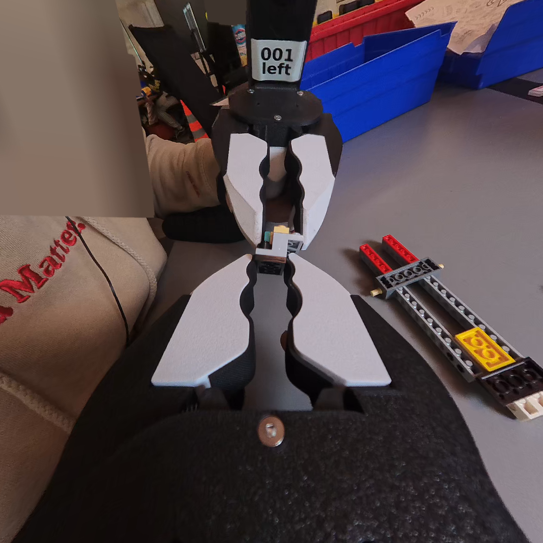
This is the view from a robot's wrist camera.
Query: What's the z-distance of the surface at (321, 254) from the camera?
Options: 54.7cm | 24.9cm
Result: 24.9cm
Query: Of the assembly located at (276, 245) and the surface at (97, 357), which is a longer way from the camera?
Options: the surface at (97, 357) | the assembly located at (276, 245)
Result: the surface at (97, 357)
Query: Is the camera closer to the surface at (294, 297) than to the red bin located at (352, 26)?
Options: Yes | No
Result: Yes
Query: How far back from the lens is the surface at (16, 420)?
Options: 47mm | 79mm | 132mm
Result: 132mm
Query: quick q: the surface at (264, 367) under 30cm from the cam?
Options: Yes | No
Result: Yes
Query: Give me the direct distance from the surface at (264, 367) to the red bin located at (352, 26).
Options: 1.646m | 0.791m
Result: 0.791m
